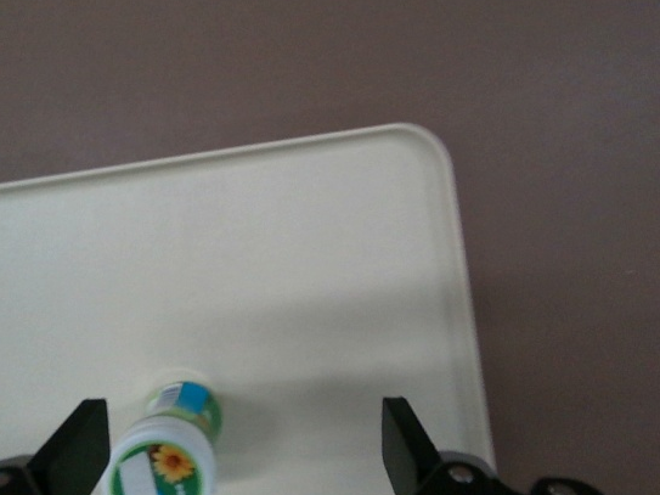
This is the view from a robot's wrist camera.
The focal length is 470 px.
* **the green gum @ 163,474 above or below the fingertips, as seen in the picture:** Below
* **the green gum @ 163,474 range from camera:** 0.210 m
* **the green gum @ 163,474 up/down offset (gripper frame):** Down: 0.059 m
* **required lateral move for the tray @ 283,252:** Right
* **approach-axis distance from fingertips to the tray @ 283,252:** 0.164 m
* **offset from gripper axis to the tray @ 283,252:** Right: 0.014 m, up: 0.025 m
